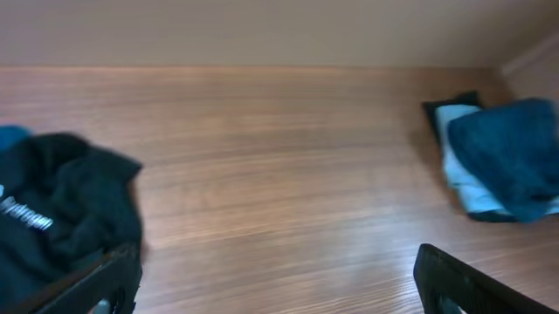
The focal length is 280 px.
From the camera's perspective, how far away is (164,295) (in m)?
0.423

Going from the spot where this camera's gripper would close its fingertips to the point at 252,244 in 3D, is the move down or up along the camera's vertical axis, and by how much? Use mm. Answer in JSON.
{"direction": "down", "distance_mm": 115}

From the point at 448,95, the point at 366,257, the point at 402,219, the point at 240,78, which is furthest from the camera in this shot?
the point at 448,95

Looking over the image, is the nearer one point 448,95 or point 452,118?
point 452,118

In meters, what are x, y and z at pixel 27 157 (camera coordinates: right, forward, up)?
(-0.352, 0.391, 0.000)

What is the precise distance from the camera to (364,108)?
2.246 ft

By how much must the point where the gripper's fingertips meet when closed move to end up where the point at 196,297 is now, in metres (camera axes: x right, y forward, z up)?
(-0.127, 0.335, -0.181)

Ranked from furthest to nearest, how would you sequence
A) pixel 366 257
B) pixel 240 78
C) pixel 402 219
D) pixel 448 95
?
pixel 448 95 > pixel 240 78 > pixel 402 219 > pixel 366 257

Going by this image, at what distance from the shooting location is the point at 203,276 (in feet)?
1.464

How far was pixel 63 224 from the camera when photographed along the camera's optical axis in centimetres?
39.2

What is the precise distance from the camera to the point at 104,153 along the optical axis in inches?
19.19

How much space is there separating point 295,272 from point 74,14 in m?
0.572

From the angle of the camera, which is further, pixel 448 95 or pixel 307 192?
pixel 448 95

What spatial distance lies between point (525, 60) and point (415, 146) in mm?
508

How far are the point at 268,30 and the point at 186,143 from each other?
283 mm

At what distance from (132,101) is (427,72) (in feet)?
2.503

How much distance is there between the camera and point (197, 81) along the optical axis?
61.5 centimetres

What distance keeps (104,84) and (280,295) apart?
523 mm

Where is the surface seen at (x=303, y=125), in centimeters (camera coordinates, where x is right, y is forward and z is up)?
(5.1, 62.2, 7.1)

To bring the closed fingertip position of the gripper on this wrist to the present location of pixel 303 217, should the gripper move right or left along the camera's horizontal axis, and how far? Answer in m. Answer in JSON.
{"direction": "right", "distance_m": 0.044}

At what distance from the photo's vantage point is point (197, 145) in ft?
1.795

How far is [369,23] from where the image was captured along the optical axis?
0.613 metres

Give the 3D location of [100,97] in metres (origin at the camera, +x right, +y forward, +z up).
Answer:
(-0.350, 0.550, 0.118)

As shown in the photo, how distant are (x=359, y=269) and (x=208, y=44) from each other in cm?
52.8

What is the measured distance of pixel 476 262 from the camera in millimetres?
561

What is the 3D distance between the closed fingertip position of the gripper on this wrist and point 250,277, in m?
0.401

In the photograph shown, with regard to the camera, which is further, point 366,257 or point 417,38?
point 417,38
